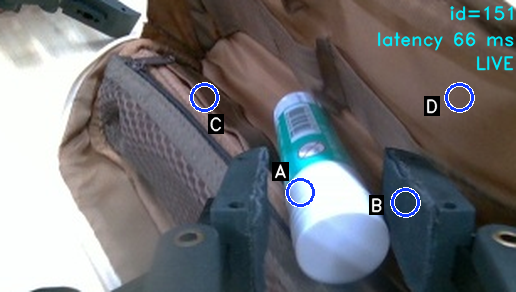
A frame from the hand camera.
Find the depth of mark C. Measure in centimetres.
around 17 cm
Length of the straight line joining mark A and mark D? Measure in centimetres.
around 5 cm
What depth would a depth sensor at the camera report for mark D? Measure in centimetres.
around 8 cm
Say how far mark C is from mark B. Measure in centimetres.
around 11 cm
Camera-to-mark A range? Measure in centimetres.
around 9 cm
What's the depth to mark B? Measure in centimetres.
around 8 cm
